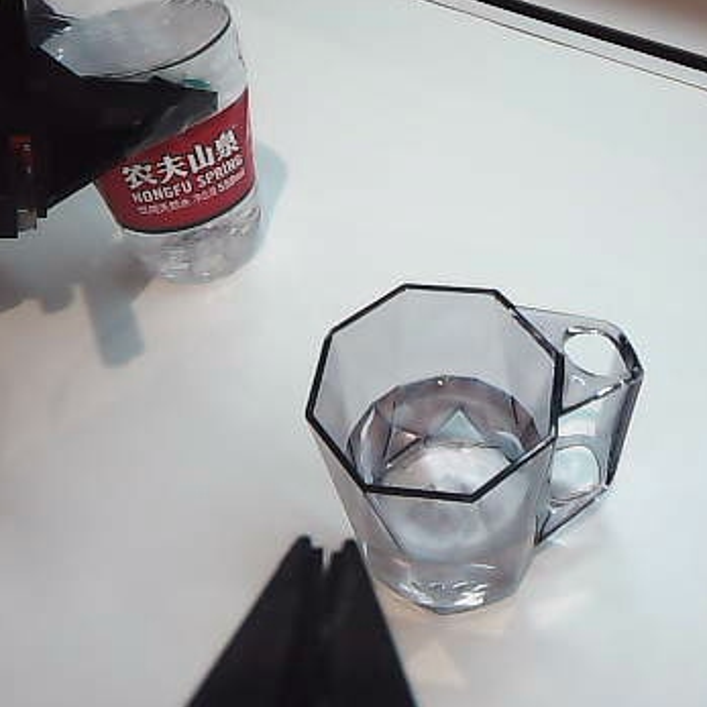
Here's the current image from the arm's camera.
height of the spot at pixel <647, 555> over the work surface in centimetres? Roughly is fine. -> It's 0 centimetres up.
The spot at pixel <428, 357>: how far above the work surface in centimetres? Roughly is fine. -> It's 7 centimetres up.
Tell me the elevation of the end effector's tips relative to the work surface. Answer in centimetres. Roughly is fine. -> The drop is 26 centimetres.
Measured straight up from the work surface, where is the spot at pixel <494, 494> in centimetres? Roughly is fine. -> Its height is 10 centimetres.
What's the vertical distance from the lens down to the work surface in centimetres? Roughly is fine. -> The camera is at 35 centimetres.
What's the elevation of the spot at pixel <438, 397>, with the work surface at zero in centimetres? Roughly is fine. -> It's 5 centimetres up.
